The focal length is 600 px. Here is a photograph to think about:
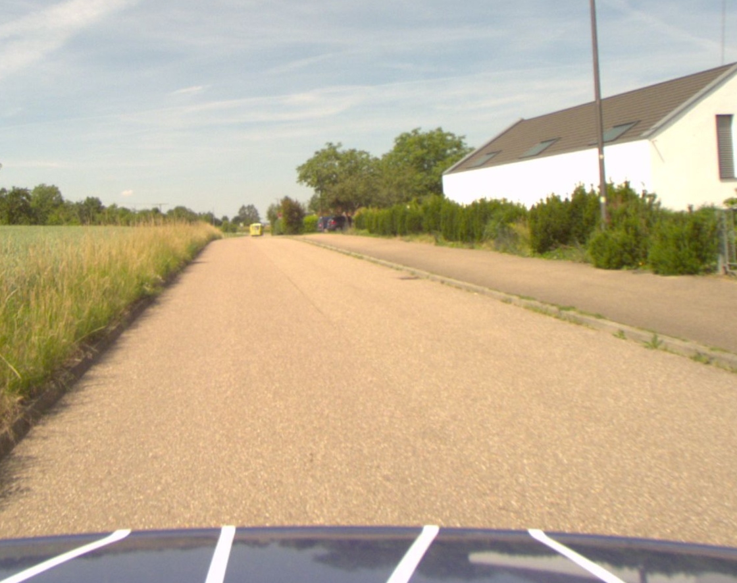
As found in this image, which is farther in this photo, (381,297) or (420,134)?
(420,134)

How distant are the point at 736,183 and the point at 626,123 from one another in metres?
4.10

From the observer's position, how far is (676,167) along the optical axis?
75.7 ft

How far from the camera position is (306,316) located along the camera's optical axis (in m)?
10.1

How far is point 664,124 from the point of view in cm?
2281

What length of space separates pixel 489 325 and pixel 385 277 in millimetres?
7038

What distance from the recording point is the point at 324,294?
42.8ft

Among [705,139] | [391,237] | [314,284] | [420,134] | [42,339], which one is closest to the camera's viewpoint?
[42,339]

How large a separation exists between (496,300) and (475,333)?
2337 mm

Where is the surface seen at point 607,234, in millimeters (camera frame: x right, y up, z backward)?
(4638, 1254, -13742)

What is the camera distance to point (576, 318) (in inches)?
358

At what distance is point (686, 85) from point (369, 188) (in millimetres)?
22260

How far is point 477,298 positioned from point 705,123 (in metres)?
16.2

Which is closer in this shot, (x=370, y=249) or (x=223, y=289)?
(x=223, y=289)

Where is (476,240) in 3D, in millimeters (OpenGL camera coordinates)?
(3324, 1783, -21631)

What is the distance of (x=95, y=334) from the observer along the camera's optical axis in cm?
668

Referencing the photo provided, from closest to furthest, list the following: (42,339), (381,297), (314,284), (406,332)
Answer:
(42,339)
(406,332)
(381,297)
(314,284)

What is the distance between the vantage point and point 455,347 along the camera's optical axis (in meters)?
8.05

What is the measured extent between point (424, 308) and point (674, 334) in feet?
12.8

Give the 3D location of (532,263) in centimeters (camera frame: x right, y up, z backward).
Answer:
(385, 78, -1651)

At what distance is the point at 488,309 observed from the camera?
10.9m

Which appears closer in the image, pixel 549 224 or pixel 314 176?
pixel 549 224

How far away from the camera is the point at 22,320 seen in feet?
20.1
